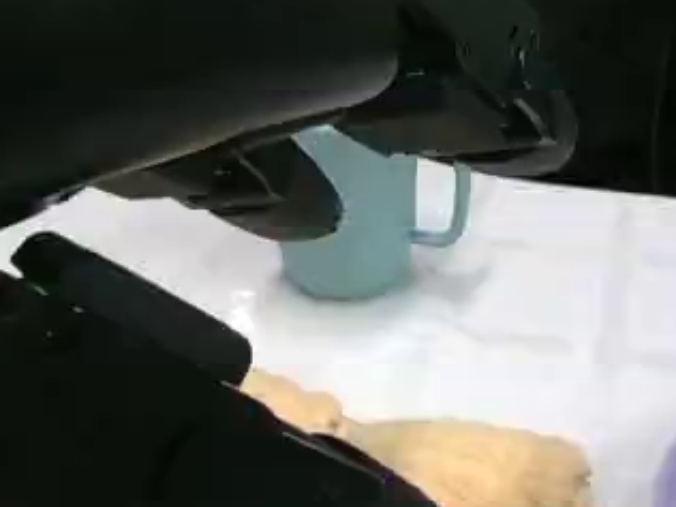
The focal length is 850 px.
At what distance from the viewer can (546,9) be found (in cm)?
90.1

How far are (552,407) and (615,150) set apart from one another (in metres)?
0.622

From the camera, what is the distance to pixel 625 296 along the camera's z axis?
0.429 metres

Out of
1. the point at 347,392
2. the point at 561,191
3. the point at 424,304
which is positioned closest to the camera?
the point at 347,392

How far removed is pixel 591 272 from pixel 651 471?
157mm

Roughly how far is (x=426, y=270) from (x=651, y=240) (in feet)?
0.444

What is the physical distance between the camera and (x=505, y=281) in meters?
0.450

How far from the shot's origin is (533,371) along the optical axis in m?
0.380

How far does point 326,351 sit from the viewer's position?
405mm

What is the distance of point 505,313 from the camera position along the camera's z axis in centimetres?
42.4

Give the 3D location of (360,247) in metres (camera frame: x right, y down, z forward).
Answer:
(0.012, -0.003, 0.425)

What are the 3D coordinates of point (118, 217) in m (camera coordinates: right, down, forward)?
(-0.138, -0.023, 0.553)

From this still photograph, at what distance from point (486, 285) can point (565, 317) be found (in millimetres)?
50

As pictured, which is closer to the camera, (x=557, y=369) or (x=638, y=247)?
(x=557, y=369)

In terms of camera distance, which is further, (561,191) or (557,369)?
(561,191)

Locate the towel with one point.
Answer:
[490,497]

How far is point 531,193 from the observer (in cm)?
54.6

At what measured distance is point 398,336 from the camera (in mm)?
411
